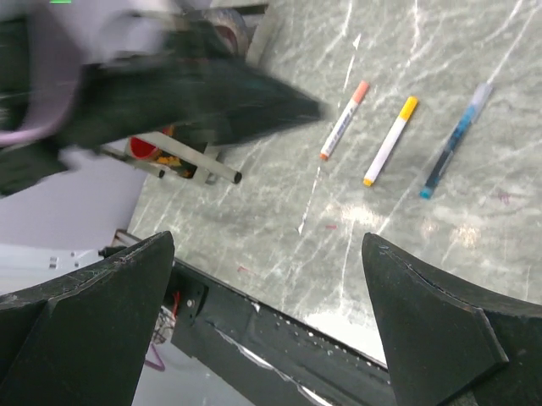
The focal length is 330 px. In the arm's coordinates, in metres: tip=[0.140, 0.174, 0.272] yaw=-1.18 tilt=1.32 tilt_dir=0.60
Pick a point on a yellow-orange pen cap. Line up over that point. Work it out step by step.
Yellow-orange pen cap: at (407, 110)
Going straight down, the gripper lands at: (437, 292)
Gap right in the image ≈ 0.002 m
Gap up in the image ≈ 0.220 m
Image right, in the arm's axes = (cos(yaw), sin(yaw)) = (cos(-1.18), sin(-1.18)) = (0.381, -0.925)
Image up, in the arm's axes = (-sin(yaw), cos(yaw)) = (0.925, 0.381)
Move = gap right × image right + gap up × image up = 0.002 × (0.381, -0.925) + 0.220 × (0.925, 0.381) = (0.204, 0.082) m
Target = tip + move = (0.140, 0.174) + (0.204, 0.082) = (0.344, 0.256) m
Length of the move = √(0.204² + 0.082²) = 0.220 m
Lined up before the move (within 0.02 m)? 0.220 ≥ 0.02, so no
